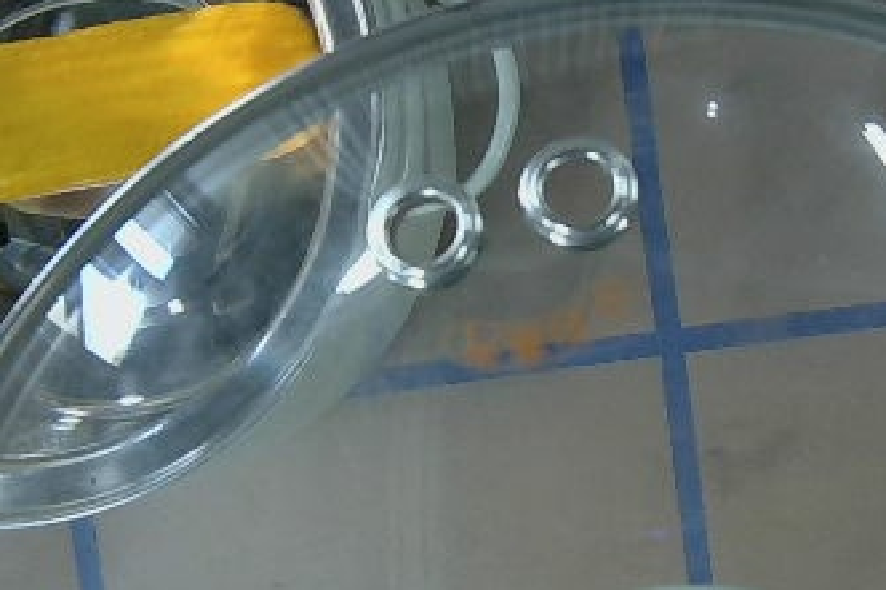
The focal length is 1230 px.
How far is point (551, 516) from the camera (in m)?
0.473
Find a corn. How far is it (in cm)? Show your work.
Pixel: (52, 113)
Edges: (41, 39), (69, 188)
Size in pixels = √((69 − 41)² + (188 − 39)²) = 152 px
True size ≈ 4.8 cm
Depth = focal length × true size / size in pixels = 1230 × 4.8 / 152 = 38.8 cm
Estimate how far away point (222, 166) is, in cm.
19.4
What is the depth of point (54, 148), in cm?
39.2
